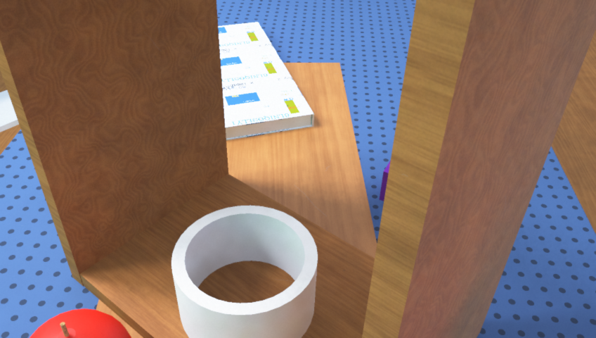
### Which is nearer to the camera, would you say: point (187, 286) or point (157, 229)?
Point (187, 286)

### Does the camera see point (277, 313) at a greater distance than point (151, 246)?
No

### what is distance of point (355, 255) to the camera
41.8cm

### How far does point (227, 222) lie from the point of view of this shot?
38.2cm

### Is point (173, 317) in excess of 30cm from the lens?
Yes

